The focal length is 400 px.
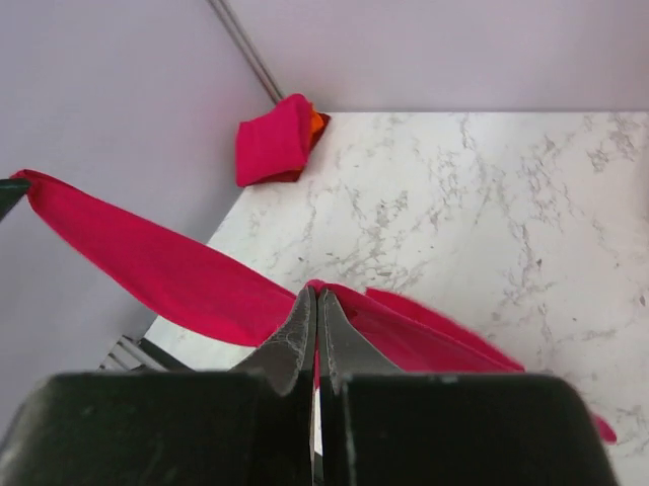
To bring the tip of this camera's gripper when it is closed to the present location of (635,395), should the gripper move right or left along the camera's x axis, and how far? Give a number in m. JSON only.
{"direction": "right", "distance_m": 0.361}

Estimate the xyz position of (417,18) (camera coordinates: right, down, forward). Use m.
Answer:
(0.170, -0.404, 0.704)

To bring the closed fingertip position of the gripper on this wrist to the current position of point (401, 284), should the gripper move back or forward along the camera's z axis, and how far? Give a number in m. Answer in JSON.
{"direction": "forward", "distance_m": 0.515}

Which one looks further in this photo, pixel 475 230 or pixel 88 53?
pixel 88 53

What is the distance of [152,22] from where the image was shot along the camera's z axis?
81.0 cm

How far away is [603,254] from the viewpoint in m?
0.549

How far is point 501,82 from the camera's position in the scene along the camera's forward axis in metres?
0.729

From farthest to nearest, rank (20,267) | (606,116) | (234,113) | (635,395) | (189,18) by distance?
(234,113) > (189,18) > (20,267) > (606,116) > (635,395)

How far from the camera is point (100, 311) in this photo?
85.3cm

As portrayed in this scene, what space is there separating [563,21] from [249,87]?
28.06 inches

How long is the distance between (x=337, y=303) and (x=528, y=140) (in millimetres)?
724

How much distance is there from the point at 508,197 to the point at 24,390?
975mm

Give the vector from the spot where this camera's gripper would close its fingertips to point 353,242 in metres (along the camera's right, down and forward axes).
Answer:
(0.061, -0.024, 0.611)

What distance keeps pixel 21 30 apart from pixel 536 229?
901 mm

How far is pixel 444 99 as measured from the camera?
0.828 m

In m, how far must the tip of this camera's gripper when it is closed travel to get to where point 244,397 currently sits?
0.116

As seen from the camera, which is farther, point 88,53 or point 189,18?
point 189,18

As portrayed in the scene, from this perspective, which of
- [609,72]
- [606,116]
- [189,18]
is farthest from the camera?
[189,18]

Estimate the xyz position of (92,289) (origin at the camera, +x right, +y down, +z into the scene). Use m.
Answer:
(-0.485, 0.095, 0.830)

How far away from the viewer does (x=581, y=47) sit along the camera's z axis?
61.0cm

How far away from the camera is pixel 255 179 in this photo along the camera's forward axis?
0.939 metres

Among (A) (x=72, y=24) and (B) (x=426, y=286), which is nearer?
(B) (x=426, y=286)

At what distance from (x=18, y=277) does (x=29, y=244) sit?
64 millimetres

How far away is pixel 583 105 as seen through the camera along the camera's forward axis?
0.689 m

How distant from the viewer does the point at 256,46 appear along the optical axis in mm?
971

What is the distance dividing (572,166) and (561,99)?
5.53 inches

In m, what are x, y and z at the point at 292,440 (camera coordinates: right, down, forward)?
(-0.004, 0.027, 0.055)
